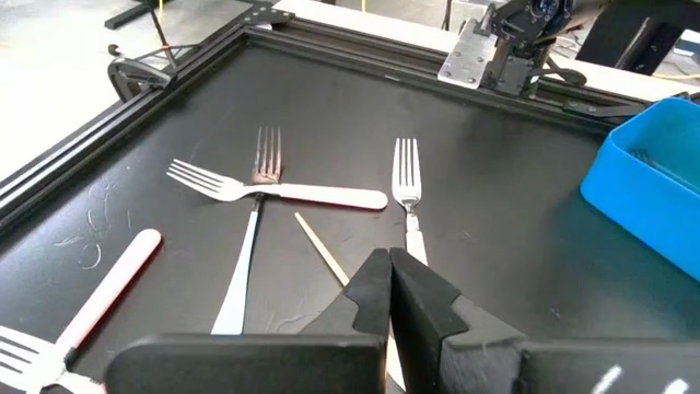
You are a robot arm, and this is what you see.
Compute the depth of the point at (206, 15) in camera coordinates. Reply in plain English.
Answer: Seen from the camera, the point at (206, 15) lies at a depth of 244.6 cm.
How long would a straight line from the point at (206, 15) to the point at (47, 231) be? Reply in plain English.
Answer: The point at (206, 15) and the point at (47, 231) sit about 264.0 cm from each other.
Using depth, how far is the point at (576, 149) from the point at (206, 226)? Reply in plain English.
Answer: Taking depth into account, the point at (576, 149) and the point at (206, 226) are 37.9 cm apart.
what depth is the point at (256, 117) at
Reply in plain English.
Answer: Measured from the camera, the point at (256, 117) is 39.3 cm away.
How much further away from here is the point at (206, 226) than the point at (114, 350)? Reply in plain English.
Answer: Taking the point at (114, 350) as the reference, the point at (206, 226) is farther away by 6.6 cm.
